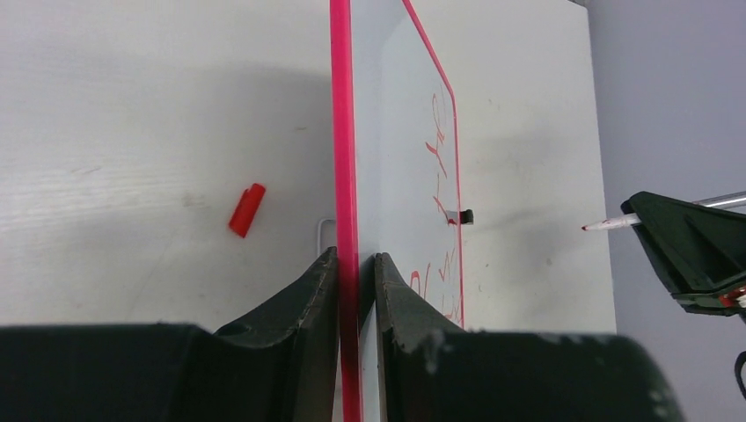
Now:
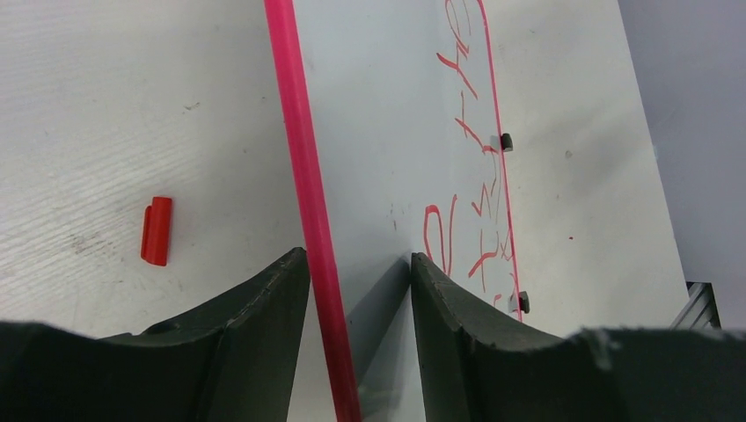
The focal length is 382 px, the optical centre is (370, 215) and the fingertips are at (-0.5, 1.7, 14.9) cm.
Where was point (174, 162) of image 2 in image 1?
[275, 161]
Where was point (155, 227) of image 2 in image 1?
[247, 206]
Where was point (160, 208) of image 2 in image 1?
[255, 193]
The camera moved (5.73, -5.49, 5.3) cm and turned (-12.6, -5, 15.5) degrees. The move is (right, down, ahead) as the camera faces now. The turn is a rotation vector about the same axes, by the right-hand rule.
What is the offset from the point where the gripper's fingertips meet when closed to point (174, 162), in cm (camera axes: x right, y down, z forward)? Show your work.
Same point in image 1: (275, 161)
Lens distortion: small
Without the rotation = (275, 161) rotated by (12.6, 5, -15.5) degrees = (283, 99)
Parallax in x = 283 − 174 = 109 px
Pixels from centre = 283 − 370 = -87 px
Depth = (focal length × move right − pixels from centre × move ahead) / parallax = (382 × 5.73 − (-87) × 5.3) / 109 = (2188.86 − (-461.1)) / 109 = 2649.96 / 109 = 24.3 cm
Right of the camera = (x − centre x) × depth / focal length = (174 − 370) × 24.3 / 382 = -12.5 cm
Down from the camera = (y − centre y) × depth / focal length = (162 − 215) × 24.3 / 382 = -3.4 cm
Offset = (right, down, depth) − fingertips = (-12.5, -3.4, 24.3) − (-0.5, 1.7, 14.9) = (-12.0, -5.1, 9.4) cm
Between the fingers? no
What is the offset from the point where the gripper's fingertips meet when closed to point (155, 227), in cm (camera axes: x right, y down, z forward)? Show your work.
Same point in image 1: (247, 206)
Lens distortion: small
Without the rotation = (247, 206) rotated by (12.6, 5, -15.5) degrees = (271, 152)
Parallax in x = 271 − 155 = 116 px
Pixels from centre = 271 − 370 = -99 px
Depth = (focal length × move right − pixels from centre × move ahead) / parallax = (382 × 5.73 − (-99) × 5.3) / 116 = (2188.86 − (-524.7)) / 116 = 2713.56 / 116 = 23.4 cm
Right of the camera = (x − centre x) × depth / focal length = (155 − 370) × 23.4 / 382 = -13.2 cm
Down from the camera = (y − centre y) × depth / focal length = (227 − 215) × 23.4 / 382 = 0.7 cm
Offset = (right, down, depth) − fingertips = (-13.2, 0.7, 23.4) − (-0.5, 1.7, 14.9) = (-12.7, -1.0, 8.5) cm
Between the fingers? no
